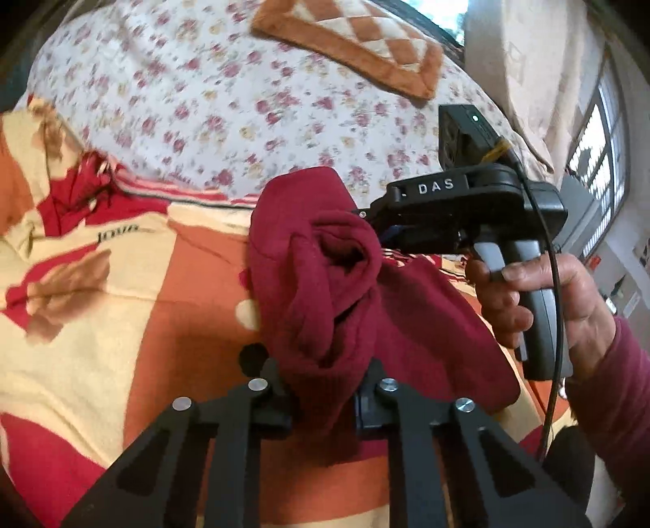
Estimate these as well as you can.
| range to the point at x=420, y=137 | 461 millimeters |
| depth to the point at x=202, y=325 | 177 millimeters |
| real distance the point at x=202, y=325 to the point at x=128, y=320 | 62 millimeters |
